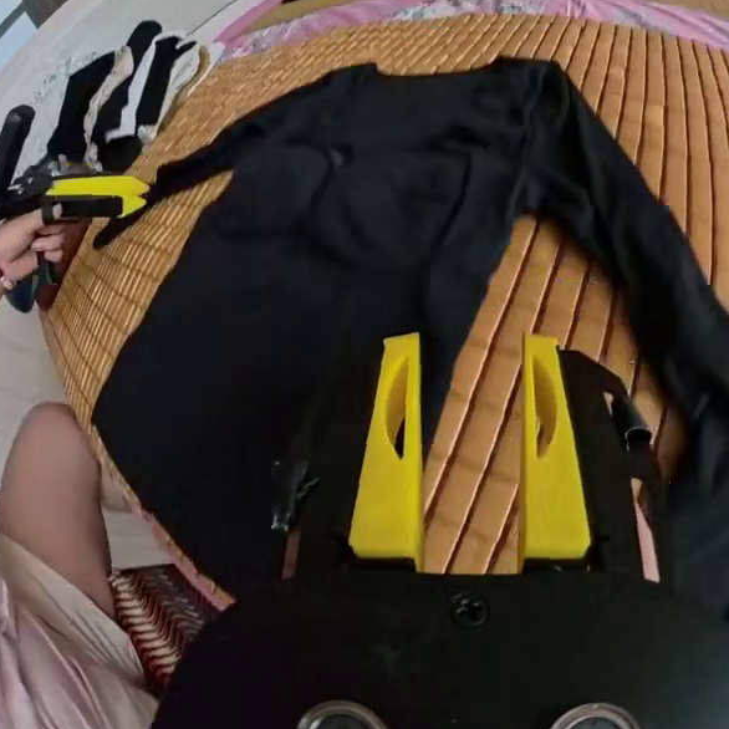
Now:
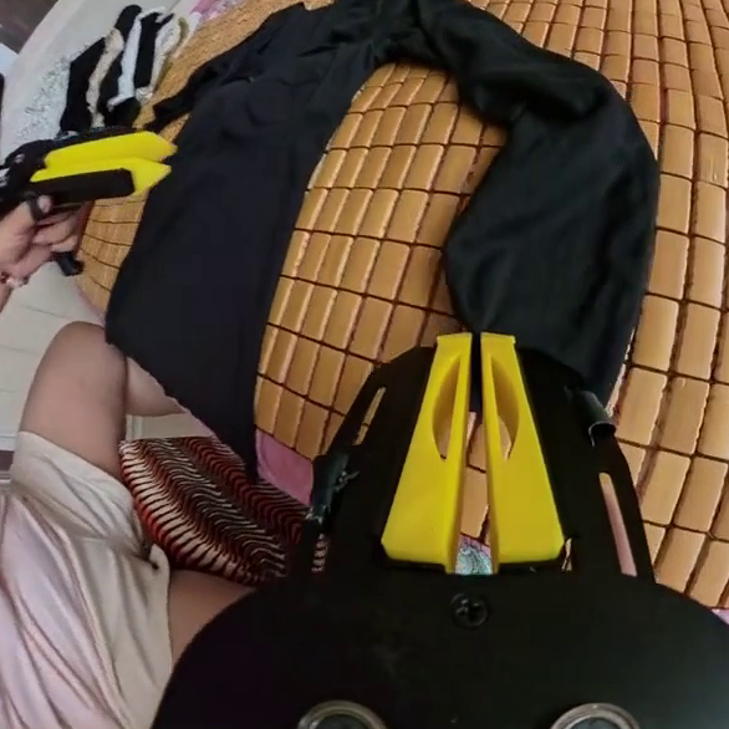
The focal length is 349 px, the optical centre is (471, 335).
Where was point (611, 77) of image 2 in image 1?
out of view
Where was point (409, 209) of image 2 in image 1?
hidden
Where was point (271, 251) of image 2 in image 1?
hidden
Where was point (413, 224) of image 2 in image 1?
hidden
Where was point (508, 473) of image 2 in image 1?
moved
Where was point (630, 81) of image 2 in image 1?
out of view
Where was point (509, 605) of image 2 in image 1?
on the gripper
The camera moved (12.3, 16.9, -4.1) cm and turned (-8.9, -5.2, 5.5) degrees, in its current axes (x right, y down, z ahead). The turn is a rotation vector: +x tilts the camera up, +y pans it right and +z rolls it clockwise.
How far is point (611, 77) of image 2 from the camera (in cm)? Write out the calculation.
In image 1: out of view, so can't triangulate
Depth ≈ 21.1 cm
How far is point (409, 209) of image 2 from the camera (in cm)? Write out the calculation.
In image 1: hidden, so can't triangulate
Depth ≈ 23.0 cm
